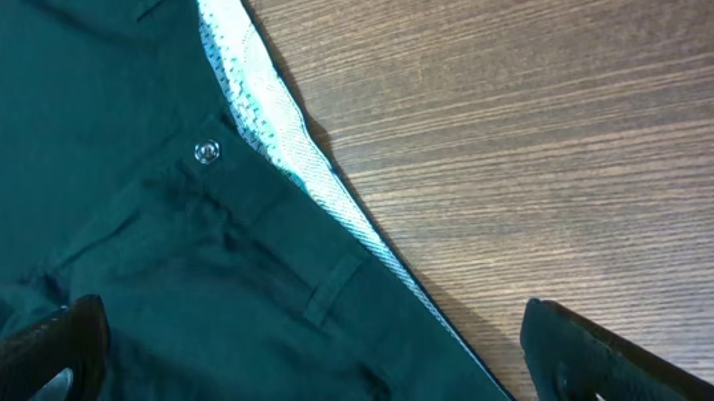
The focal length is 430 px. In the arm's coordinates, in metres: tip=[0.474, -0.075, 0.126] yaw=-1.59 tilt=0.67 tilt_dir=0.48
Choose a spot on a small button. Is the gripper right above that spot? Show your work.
Small button: at (208, 152)
Spot straight below the gripper: (419, 266)
Error right in the picture ~ -0.134 m
Error up in the picture ~ 0.066 m
Picture right, in the arm's axes = (cos(yaw), sin(yaw)) = (cos(-1.59), sin(-1.59)) = (-0.019, -1.000)
Picture up, in the arm's axes = (-sin(yaw), cos(yaw)) = (1.000, -0.019)
Move = error right * picture right + error up * picture up = -0.134 * (-0.019, -1.000) + 0.066 * (1.000, -0.019) = (0.069, 0.133) m
New position = tip + move = (0.474, -0.075) + (0.069, 0.133) = (0.543, 0.058) m
Distance to move = sqrt(0.069**2 + 0.133**2) = 0.150 m
Lined up (within 0.02 m)? 0.150 >= 0.02, so no
